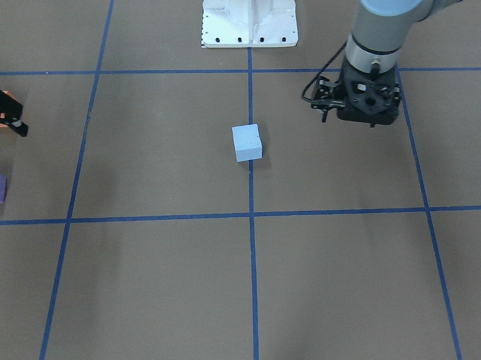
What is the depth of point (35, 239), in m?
0.788
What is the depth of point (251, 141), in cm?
84.4
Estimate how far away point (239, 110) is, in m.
0.944
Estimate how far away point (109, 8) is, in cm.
106.5
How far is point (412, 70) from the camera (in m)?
1.022
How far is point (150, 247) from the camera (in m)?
0.792
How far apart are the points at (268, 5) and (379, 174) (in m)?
0.552
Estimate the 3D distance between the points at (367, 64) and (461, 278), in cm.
53.7
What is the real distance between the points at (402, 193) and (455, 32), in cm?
54.8
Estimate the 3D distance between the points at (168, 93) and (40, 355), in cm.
62.1
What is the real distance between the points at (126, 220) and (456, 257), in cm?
72.1
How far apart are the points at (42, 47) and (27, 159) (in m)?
0.335
